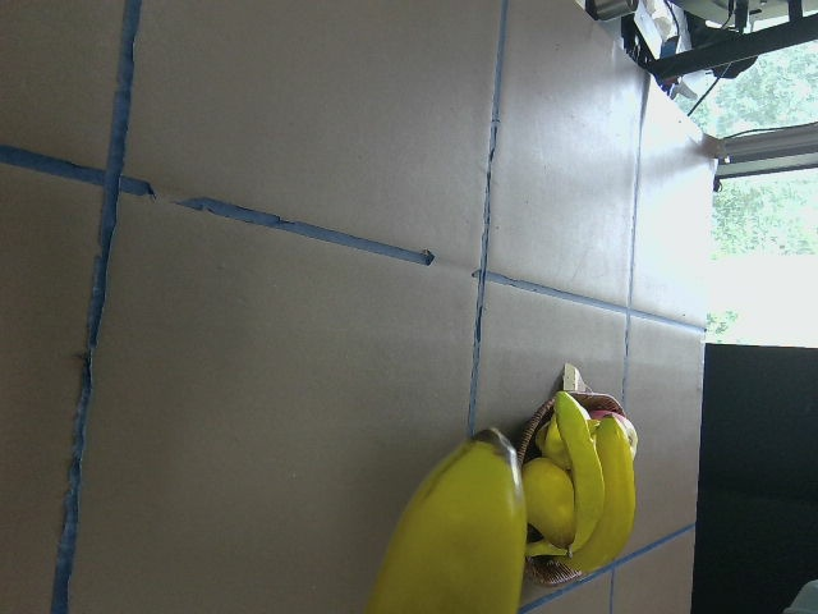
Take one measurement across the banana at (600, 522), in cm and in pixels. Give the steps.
Real size ≈ 15.7 cm
Edges: (586, 571), (627, 438)
Apparent size = √((627 − 586)² + (571 − 438)²) = 139 px
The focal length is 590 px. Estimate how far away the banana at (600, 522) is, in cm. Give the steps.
Depth = focal length × real size / apparent size = 590 × 15.7 / 139 = 66.6 cm
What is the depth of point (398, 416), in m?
0.565
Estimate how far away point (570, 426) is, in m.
0.643
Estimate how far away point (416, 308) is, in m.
0.581
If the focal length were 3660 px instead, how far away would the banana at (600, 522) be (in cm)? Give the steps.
Depth = focal length × real size / apparent size = 3660 × 15.7 / 139 = 413.4 cm
